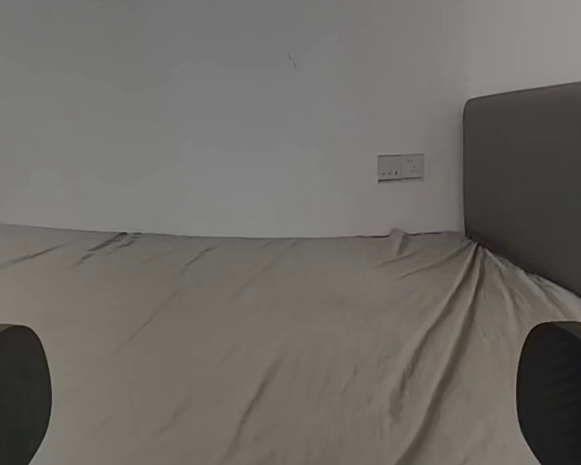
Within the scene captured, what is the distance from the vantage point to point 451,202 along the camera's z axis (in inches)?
59.85

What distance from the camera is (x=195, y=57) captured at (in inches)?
53.80

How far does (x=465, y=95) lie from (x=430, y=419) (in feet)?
4.060

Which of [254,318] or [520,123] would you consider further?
[520,123]

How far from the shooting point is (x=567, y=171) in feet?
2.665

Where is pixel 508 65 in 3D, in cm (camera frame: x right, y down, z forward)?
(70.2, -49.2, 112.1)

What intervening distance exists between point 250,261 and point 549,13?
3.685 feet

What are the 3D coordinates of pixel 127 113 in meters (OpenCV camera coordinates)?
(-0.608, -0.419, 1.415)

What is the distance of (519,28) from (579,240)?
665 millimetres

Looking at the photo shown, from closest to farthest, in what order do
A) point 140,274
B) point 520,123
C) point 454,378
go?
1. point 454,378
2. point 520,123
3. point 140,274

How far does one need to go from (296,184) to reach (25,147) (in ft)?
3.628

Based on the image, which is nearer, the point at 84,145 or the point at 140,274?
the point at 140,274

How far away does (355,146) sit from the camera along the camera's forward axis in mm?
1460

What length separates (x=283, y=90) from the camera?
1.403 metres

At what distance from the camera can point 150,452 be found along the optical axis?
0.508 m

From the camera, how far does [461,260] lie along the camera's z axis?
47.56 inches

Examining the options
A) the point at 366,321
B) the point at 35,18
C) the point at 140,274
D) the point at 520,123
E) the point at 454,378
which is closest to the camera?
the point at 454,378

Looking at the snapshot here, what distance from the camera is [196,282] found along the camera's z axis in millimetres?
1111

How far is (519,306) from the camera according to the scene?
34.26 inches

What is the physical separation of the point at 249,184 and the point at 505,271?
906 mm

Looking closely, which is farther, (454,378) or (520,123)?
(520,123)

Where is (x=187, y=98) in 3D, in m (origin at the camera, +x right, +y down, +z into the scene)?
(-0.374, -0.471, 1.405)

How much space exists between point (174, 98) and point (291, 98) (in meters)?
0.428
